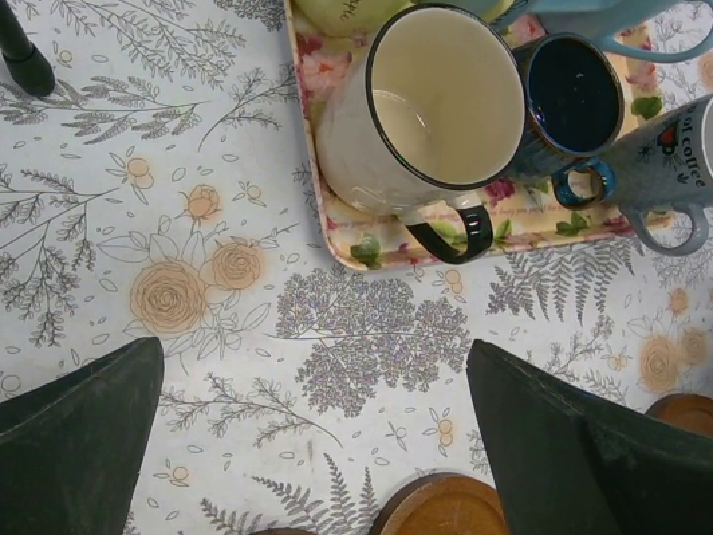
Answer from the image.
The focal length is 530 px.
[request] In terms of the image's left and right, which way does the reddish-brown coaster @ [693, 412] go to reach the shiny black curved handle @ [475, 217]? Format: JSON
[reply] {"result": "left"}
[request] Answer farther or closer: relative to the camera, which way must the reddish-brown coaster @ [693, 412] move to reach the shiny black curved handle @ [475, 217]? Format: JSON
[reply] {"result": "closer"}
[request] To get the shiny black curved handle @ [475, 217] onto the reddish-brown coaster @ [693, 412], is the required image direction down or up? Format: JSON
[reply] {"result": "down"}
